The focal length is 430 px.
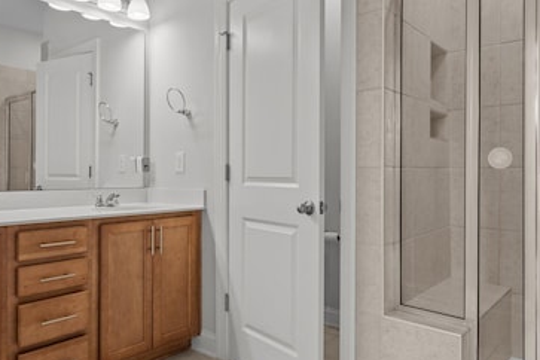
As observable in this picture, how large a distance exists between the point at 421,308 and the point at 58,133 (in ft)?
6.92

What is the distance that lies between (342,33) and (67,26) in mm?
1603

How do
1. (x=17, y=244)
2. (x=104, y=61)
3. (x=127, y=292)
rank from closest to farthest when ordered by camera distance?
(x=17, y=244), (x=127, y=292), (x=104, y=61)

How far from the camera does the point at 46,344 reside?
1.85 meters

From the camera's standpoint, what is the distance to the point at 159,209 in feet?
7.81

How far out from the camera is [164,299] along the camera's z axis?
2356 mm

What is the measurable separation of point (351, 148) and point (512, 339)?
97cm

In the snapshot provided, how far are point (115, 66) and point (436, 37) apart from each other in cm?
188

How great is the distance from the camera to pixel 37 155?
7.60 feet

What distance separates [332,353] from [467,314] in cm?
112

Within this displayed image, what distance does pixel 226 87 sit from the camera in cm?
241

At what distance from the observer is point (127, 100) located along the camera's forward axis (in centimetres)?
275

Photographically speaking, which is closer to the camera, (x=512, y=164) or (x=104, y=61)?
(x=512, y=164)

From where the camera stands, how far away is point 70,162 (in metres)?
2.47

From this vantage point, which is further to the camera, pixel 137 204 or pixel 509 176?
pixel 137 204

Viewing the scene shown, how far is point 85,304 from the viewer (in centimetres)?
198

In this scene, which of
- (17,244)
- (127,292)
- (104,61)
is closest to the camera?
(17,244)

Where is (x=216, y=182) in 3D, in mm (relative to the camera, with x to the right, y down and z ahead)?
(-315, 13, 2468)

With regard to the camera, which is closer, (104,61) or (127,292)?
(127,292)

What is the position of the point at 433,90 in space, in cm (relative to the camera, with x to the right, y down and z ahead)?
(71, -40, 195)

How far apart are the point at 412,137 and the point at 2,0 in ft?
7.17

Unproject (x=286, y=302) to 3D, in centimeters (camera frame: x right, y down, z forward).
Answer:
(7, 59, 211)

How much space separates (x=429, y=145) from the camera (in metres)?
1.95
